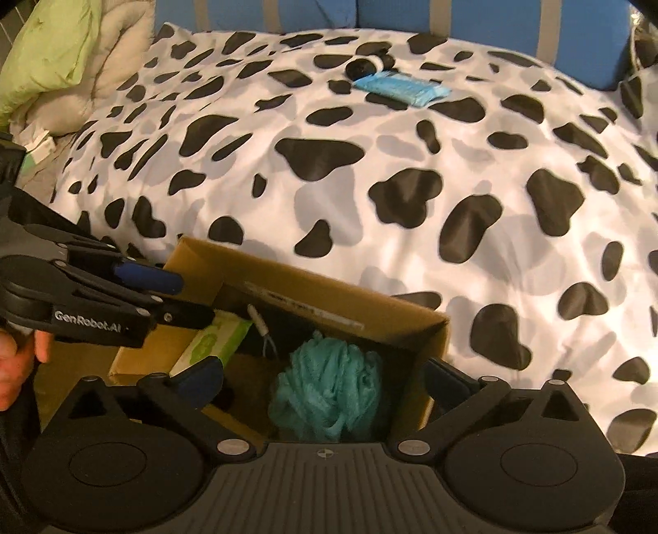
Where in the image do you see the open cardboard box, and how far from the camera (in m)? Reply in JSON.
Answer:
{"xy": [341, 304], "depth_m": 0.248}

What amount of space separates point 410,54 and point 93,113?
75.7 cm

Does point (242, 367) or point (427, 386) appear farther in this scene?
point (242, 367)

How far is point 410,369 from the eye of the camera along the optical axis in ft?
0.863

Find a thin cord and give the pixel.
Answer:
[263, 329]

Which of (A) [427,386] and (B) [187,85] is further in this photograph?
(B) [187,85]

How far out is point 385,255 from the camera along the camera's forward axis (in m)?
0.268

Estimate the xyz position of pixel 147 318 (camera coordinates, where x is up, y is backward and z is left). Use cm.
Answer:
(-1.6, -13.6, 8.9)

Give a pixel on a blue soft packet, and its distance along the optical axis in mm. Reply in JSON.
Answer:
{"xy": [401, 88], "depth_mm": 352}

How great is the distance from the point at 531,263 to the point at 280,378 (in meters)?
0.239

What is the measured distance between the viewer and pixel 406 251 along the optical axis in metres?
0.263

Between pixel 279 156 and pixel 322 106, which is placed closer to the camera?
pixel 279 156

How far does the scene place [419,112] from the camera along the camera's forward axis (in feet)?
1.091

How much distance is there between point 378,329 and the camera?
25.6 cm

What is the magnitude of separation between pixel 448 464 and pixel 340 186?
27.7cm

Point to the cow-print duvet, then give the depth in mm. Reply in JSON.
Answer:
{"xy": [370, 185], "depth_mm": 286}

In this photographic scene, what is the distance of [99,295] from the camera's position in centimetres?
12.1

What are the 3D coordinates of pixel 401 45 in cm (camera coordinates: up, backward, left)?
(46.7, -45.0, -14.9)

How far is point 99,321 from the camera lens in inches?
4.54

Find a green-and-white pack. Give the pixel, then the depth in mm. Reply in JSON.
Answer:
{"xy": [214, 341], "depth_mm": 301}

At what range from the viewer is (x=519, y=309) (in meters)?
0.225

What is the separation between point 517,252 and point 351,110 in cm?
27.3

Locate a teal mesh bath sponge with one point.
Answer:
[329,390]
